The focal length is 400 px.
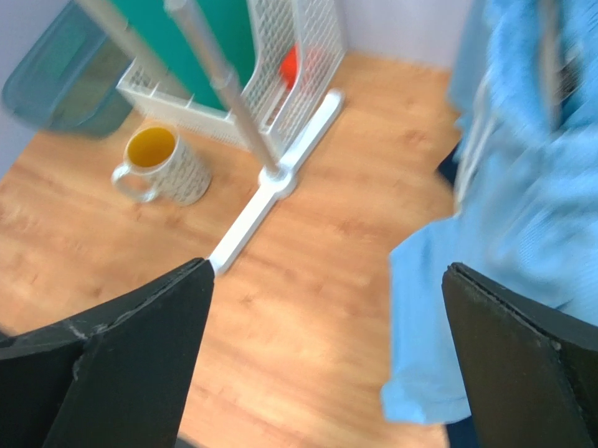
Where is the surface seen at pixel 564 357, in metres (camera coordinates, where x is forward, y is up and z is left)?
(0.068, -0.024, -0.047)

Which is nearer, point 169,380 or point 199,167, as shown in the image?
point 169,380

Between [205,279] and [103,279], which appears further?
[103,279]

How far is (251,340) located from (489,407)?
51.9 cm

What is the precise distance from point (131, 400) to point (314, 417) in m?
0.49

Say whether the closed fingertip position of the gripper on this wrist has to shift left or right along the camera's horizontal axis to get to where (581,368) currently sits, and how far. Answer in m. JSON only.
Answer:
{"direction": "right", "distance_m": 0.037}

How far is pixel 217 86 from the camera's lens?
0.45 metres

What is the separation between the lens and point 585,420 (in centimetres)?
6.3

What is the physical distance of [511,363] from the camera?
0.09 meters

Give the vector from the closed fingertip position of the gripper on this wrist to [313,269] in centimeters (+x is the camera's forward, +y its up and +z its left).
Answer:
(46.1, -5.3, -1.3)

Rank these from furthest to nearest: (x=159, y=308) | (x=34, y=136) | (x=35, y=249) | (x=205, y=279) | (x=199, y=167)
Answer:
(x=34, y=136) > (x=35, y=249) > (x=199, y=167) > (x=205, y=279) > (x=159, y=308)

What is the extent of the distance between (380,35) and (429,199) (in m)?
0.31

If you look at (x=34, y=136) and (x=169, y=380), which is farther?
(x=34, y=136)

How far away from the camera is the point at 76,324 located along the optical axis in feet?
0.30

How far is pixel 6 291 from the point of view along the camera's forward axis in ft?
2.39

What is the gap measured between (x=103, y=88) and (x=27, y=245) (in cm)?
35.6

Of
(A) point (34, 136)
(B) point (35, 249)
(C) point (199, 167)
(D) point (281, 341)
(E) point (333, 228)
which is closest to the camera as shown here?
(D) point (281, 341)

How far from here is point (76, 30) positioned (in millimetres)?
888

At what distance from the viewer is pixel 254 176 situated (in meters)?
0.70

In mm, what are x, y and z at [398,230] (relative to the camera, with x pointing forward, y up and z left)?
(602, -10, -152)

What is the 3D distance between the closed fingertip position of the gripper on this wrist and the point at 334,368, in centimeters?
44.1

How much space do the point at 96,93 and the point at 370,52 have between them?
0.58 meters

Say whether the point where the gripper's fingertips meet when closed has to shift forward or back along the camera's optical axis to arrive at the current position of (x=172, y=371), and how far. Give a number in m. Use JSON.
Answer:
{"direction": "back", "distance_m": 0.033}

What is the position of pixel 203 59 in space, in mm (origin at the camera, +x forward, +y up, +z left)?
(418, 169, 97)

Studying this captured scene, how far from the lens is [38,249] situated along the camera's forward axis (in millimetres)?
746

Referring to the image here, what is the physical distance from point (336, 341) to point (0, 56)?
32.14 inches

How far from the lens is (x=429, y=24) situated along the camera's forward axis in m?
0.63
